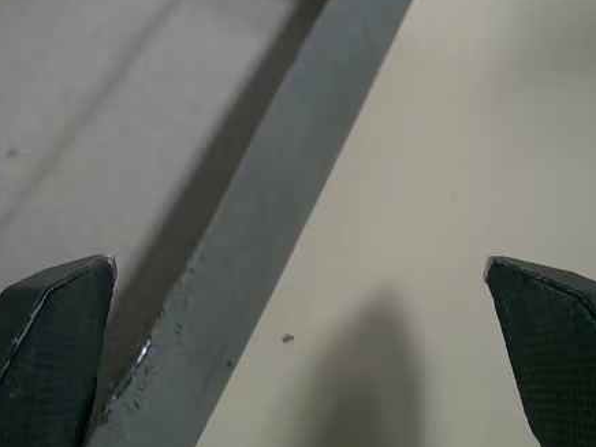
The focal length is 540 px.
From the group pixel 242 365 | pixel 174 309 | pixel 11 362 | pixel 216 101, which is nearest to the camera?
pixel 11 362

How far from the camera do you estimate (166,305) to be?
0.285ft

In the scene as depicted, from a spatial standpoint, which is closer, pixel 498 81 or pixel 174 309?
pixel 174 309

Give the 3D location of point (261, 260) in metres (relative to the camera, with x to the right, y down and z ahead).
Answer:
(-0.007, 0.007, 0.105)

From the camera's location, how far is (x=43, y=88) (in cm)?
14.6

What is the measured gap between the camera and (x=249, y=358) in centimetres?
11.6

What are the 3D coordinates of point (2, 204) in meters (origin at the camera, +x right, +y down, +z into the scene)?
(-0.074, -0.005, 0.128)

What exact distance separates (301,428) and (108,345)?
1.75 inches

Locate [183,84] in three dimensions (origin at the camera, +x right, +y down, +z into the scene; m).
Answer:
(-0.032, -0.040, 0.151)

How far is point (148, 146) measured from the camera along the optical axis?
140 millimetres

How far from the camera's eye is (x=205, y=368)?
0.09 m

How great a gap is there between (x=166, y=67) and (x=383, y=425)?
0.11 meters

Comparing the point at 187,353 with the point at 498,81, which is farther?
the point at 498,81

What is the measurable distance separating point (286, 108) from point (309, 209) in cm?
2.2

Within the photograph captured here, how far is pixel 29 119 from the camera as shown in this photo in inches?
5.54

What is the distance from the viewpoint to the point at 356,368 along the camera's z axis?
4.58 inches

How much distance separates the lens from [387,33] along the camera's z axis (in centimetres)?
13.8

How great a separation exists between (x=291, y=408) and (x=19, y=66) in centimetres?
12.2

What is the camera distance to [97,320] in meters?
0.09

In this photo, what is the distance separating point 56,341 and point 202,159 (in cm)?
7.4

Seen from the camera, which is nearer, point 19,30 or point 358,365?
point 358,365

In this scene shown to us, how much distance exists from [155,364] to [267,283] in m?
0.03

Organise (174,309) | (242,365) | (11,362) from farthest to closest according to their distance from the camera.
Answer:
(242,365)
(174,309)
(11,362)
